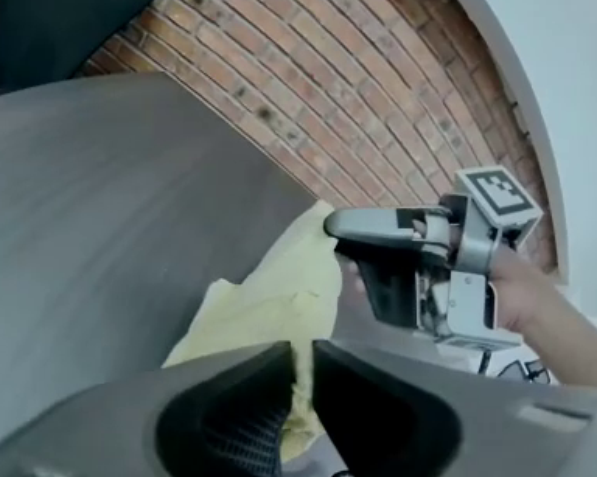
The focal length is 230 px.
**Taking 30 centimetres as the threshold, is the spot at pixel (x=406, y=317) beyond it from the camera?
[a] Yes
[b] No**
[b]

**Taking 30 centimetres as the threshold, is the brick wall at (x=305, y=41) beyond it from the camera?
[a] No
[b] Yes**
[b]

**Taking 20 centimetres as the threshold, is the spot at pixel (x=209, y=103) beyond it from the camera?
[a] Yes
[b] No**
[a]

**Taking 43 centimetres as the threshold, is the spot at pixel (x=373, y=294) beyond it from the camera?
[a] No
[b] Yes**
[a]

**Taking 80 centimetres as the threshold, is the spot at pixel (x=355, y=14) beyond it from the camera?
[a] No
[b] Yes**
[a]

